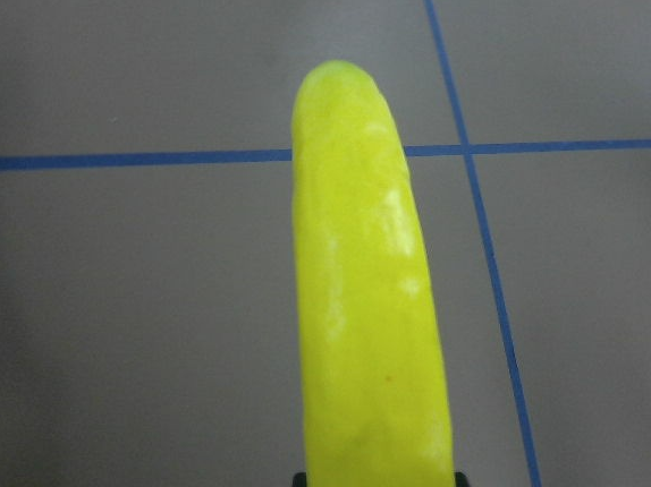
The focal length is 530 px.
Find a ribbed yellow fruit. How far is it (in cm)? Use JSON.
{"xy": [373, 378], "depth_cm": 12.4}
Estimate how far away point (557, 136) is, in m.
0.548
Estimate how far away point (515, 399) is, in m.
0.456
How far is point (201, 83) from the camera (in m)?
0.421
